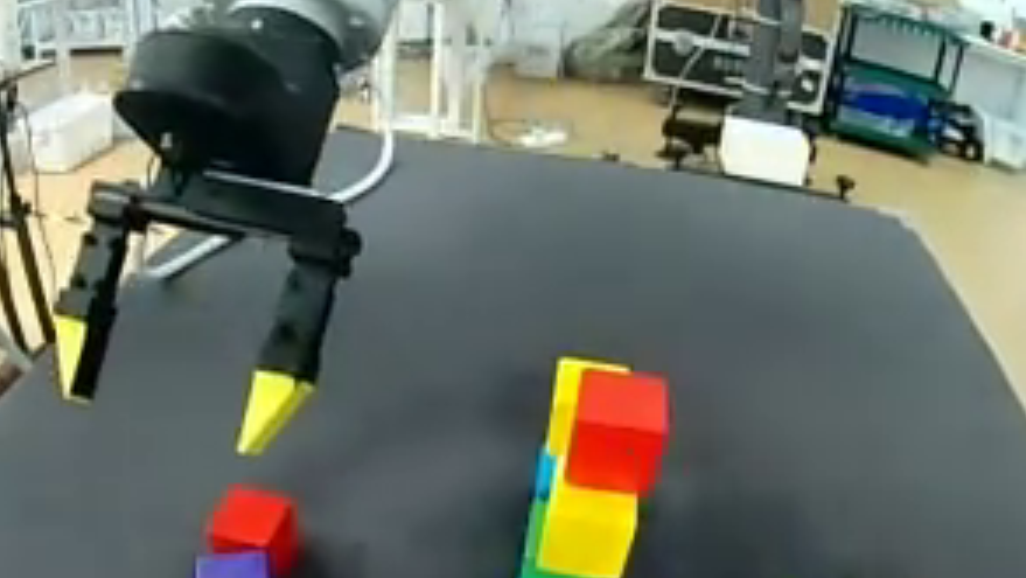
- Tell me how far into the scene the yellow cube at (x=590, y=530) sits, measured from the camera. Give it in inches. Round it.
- 10 in
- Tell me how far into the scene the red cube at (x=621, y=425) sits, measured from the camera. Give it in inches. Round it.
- 9 in
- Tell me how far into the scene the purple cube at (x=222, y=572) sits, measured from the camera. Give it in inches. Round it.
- 11 in
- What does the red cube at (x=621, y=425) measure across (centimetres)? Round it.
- 3 cm
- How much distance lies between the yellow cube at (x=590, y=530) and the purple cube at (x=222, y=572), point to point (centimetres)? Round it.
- 15 cm
